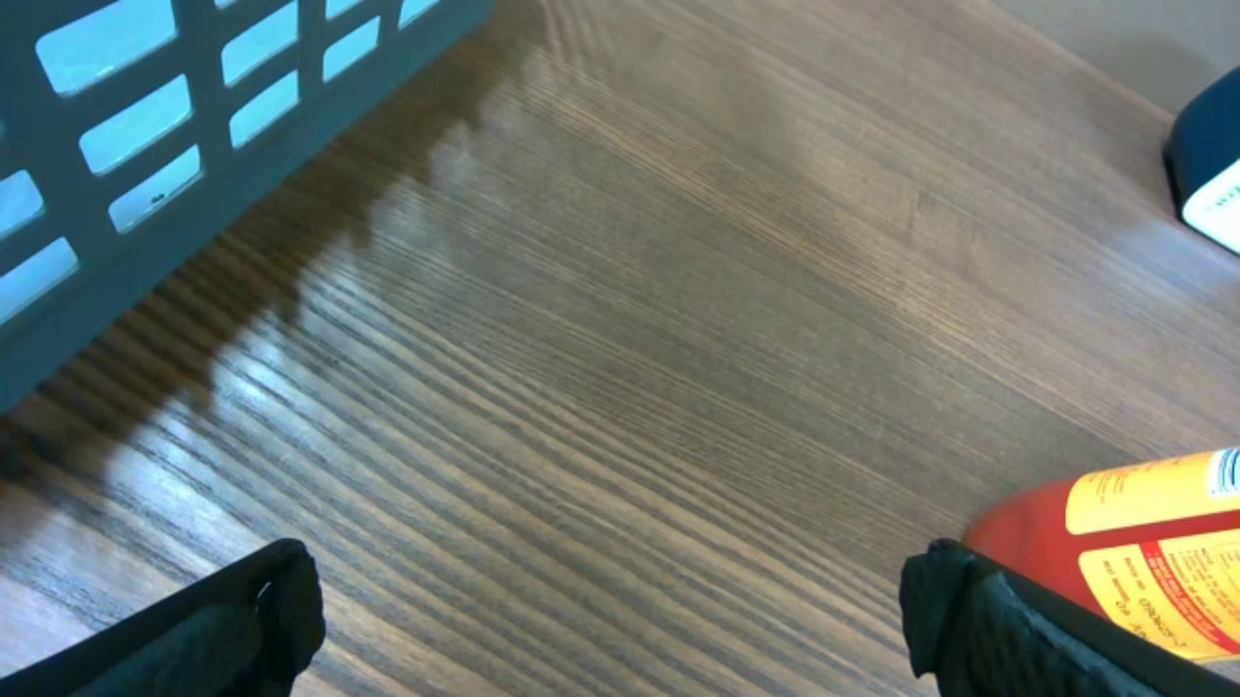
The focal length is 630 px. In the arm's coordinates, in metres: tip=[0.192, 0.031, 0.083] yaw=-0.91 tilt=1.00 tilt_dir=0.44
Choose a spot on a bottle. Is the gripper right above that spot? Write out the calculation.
Bottle: at (1120, 535)
Going straight down, the gripper lands at: (506, 629)
Gap right in the image: about 0.166 m
Gap up in the image: about 0.025 m
Image right, in the arm's axes = (cos(yaw), sin(yaw)) = (cos(-0.91), sin(-0.91)) = (0.614, -0.790)
Image up, in the arm's axes = (-sin(yaw), cos(yaw)) = (0.790, 0.614)
Move = gap right * image right + gap up * image up = 0.166 * (0.614, -0.790) + 0.025 * (0.790, 0.614) = (0.122, -0.116) m
Goal = tip + move = (0.192, 0.031) + (0.122, -0.116) = (0.314, -0.085) m
Distance to move = sqrt(0.122^2 + (-0.116)^2) = 0.168 m
Lined up (within 0.02 m)? 0.168 >= 0.02, so no
